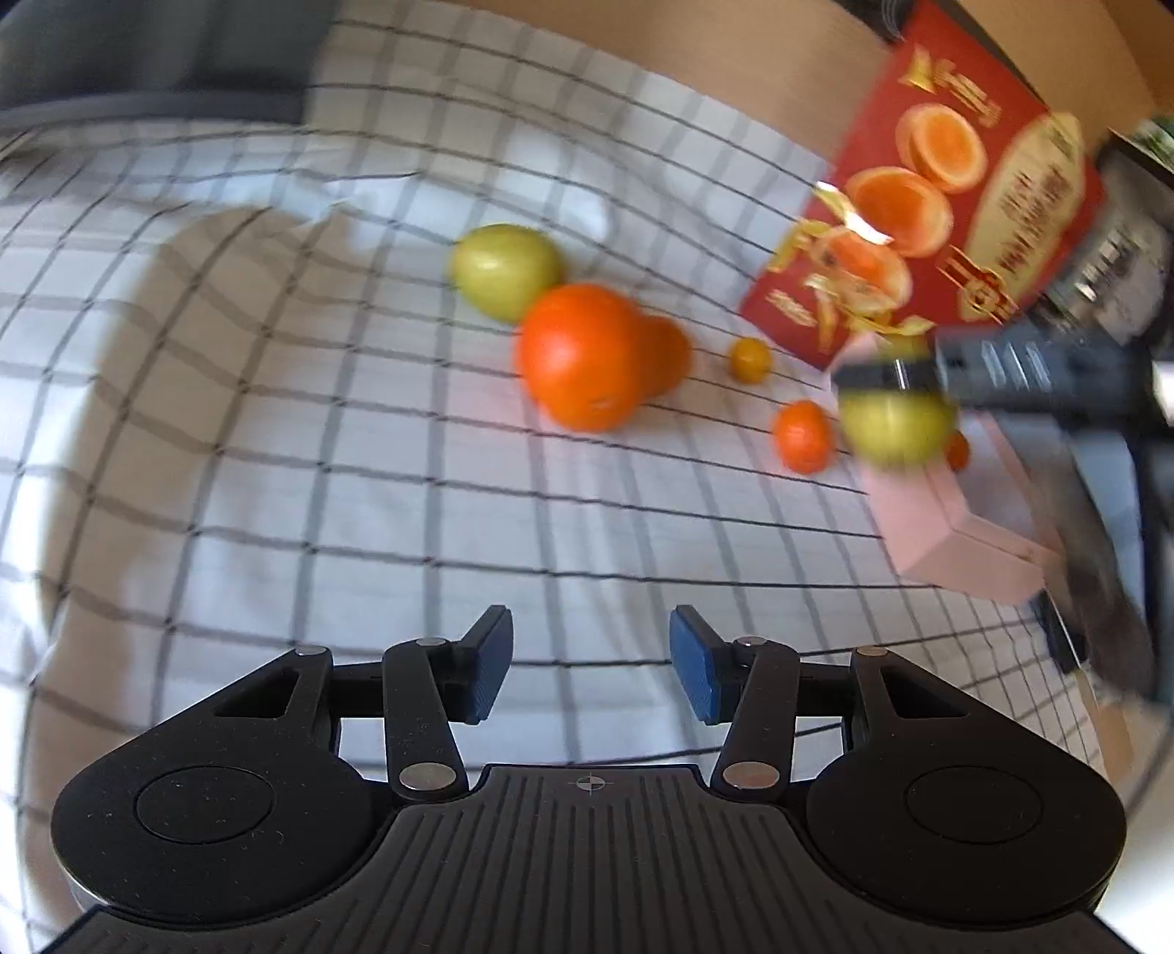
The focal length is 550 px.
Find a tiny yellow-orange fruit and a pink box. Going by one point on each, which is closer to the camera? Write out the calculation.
Tiny yellow-orange fruit: pixel (749, 360), depth ≈ 37.3 cm
Pink box: pixel (946, 529), depth ≈ 28.6 cm
Compare the depths: 28.6 < 37.3
Answer: pink box
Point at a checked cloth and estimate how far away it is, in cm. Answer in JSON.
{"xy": [257, 439], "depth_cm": 20.2}
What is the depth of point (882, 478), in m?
0.350
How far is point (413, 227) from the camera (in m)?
0.313
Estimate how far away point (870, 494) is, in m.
0.358
